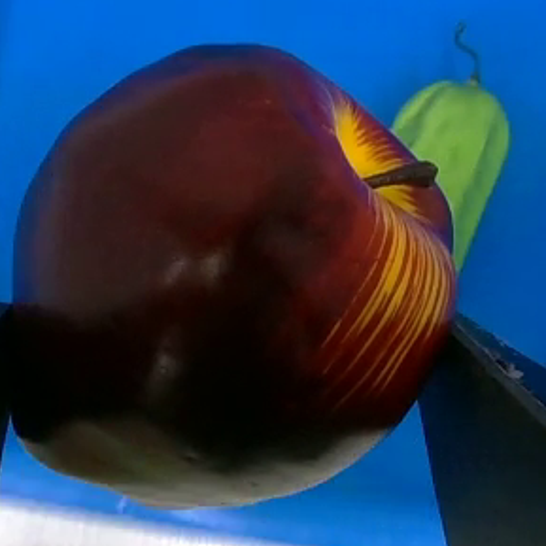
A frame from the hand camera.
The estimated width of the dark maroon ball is 7.2 cm.
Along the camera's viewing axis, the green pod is 27.9 cm out.
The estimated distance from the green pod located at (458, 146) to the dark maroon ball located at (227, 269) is 20.4 cm.
